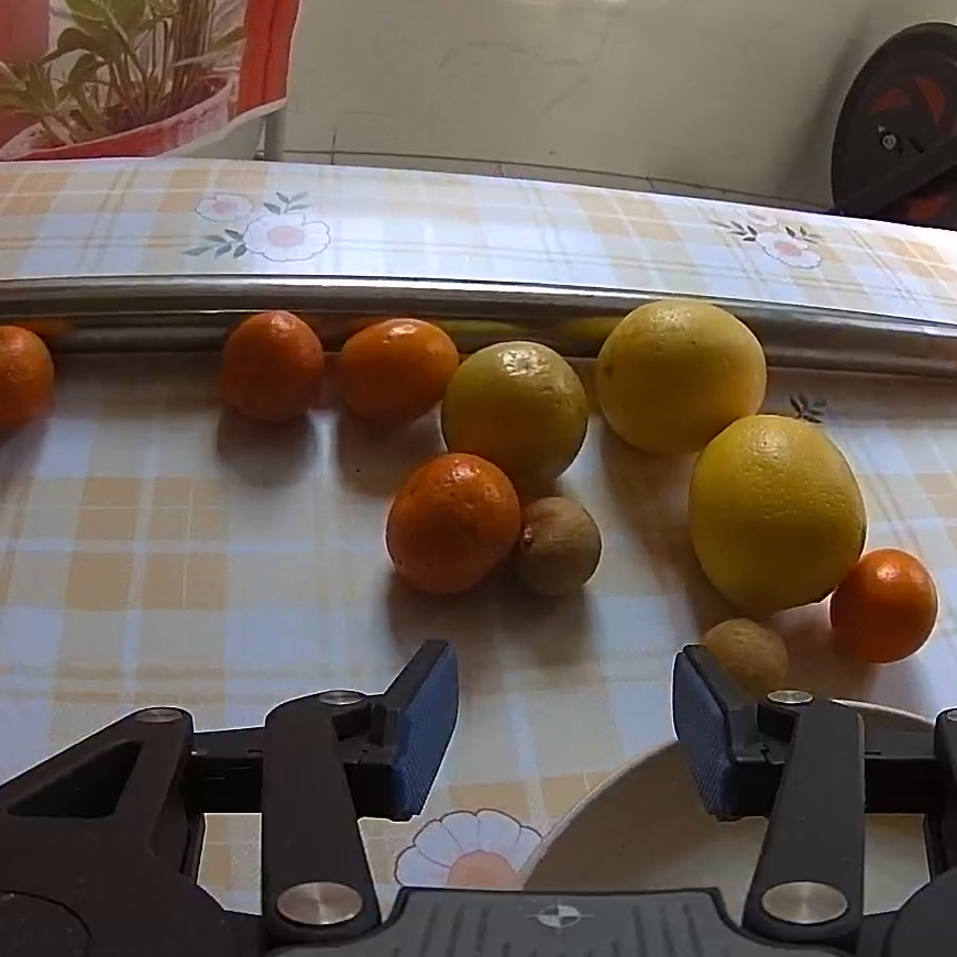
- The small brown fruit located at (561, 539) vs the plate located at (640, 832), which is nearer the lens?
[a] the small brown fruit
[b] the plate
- b
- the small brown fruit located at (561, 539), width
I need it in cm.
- 2.4 cm.
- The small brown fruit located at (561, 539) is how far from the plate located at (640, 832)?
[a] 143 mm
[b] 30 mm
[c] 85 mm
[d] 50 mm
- c
